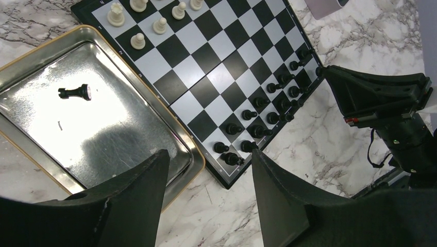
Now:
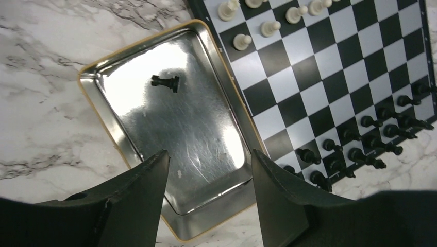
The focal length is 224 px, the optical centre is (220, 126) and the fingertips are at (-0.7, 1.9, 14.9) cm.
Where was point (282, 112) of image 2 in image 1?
[196, 96]
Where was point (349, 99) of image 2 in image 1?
[251, 73]
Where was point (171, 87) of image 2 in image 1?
[81, 95]
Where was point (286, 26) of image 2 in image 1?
[175, 23]
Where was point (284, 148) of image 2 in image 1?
[209, 127]
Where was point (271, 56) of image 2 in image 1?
[170, 49]
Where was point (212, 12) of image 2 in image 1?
[102, 21]
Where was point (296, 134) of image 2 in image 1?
[215, 112]
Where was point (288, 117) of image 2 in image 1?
[203, 99]
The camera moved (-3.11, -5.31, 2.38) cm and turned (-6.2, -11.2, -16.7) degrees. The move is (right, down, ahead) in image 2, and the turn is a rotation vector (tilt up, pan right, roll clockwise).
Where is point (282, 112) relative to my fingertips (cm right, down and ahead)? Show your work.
In image 1: (196, 96)
Lens distortion: small
With the camera's turn undone = (196, 96) rotated by (6.2, 11.2, 16.7) degrees = (253, 72)
Shift in y = 72 − 112 = -40 px
Pixels from centre = 72 − 126 = -54 px
Depth = (focal length × move down − pixels from centre × move ahead) / shift = (224 × (-5.31) − (-54) × 2.38) / (-40) = (-1189.44 − (-128.52)) / (-40) = -1060.92 / (-40) = 26.5 cm
Right of the camera = (x − centre x) × depth / focal length = (282 − 220) × 26.5 / 224 = 7.3 cm
Down from the camera = (y − centre y) × depth / focal length = (112 − 126) × 26.5 / 224 = -1.7 cm
From the fingertips = (right, down, depth) − fingertips = (7.3, -1.7, 26.5) − (-0.7, 1.9, 14.9) = (8.0, -3.6, 11.6) cm
Is that point where the fingertips would close? no
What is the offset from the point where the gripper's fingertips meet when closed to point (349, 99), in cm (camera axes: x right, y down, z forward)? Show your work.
In image 1: (251, 73)
Lens distortion: small
With the camera's turn undone = (251, 73) rotated by (6.2, 11.2, 16.7) degrees = (318, 62)
Shift in y = 62 − 99 = -37 px
Pixels from centre = 62 − 126 = -64 px
Depth = (focal length × move down − pixels from centre × move ahead) / shift = (224 × (-5.31) − (-64) × 2.38) / (-37) = (-1189.44 − (-152.32)) / (-37) = -1037.12 / (-37) = 28.0 cm
Right of the camera = (x − centre x) × depth / focal length = (349 − 220) × 28.0 / 224 = 16.1 cm
Down from the camera = (y − centre y) × depth / focal length = (99 − 126) × 28.0 / 224 = -3.4 cm
From the fingertips = (right, down, depth) − fingertips = (16.1, -3.4, 28.0) − (-0.7, 1.9, 14.9) = (16.8, -5.3, 13.1) cm
Is that point where the fingertips would close? no
